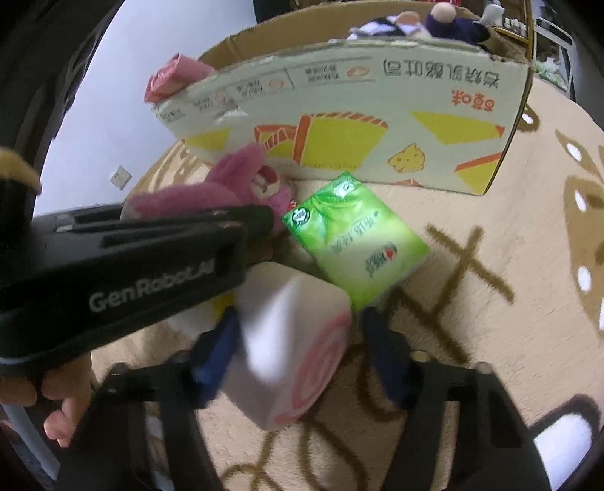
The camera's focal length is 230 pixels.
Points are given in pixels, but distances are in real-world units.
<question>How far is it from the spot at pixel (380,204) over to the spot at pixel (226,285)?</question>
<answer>Around 101 mm</answer>
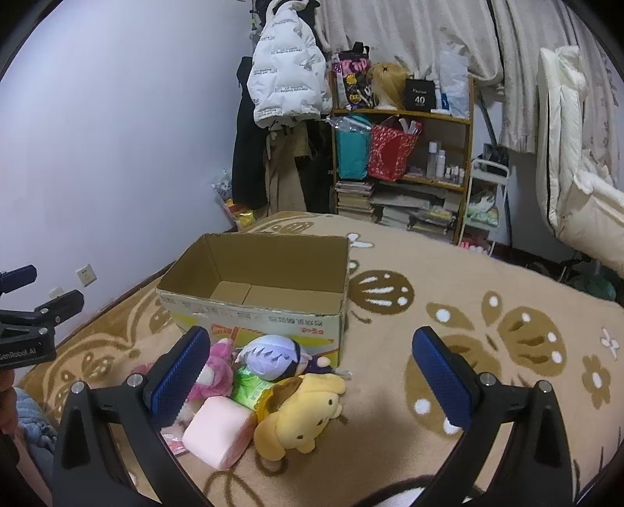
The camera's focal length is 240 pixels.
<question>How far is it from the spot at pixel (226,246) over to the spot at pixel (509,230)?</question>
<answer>Around 1482 mm</answer>
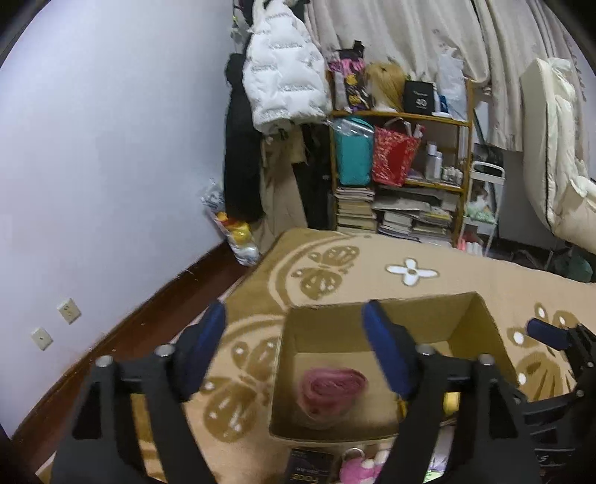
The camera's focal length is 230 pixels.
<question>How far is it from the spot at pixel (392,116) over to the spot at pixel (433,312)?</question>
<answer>Around 972 mm</answer>
